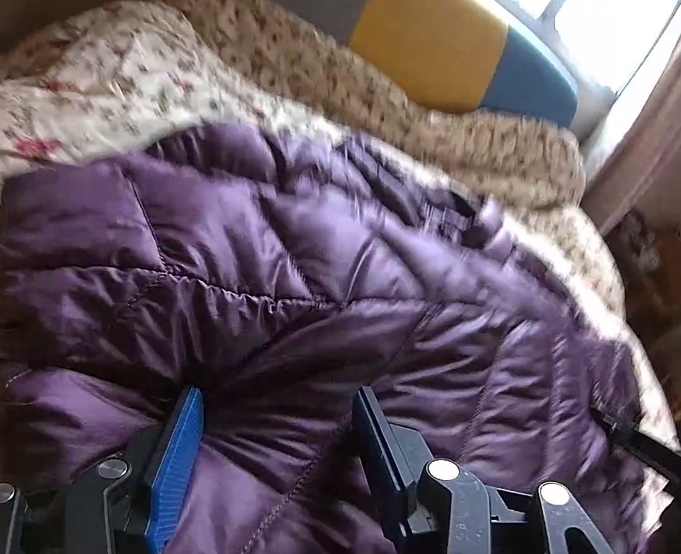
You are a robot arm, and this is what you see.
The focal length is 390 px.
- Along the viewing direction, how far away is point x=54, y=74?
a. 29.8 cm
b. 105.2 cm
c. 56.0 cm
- a.
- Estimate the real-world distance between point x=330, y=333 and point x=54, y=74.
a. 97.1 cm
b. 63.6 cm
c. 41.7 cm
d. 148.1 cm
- c.
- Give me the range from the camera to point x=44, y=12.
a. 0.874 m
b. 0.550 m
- b.
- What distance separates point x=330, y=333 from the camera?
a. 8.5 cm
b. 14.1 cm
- b.
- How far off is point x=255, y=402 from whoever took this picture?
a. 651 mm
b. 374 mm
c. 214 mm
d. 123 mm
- d.
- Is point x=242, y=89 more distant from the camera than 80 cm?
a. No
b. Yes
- a.
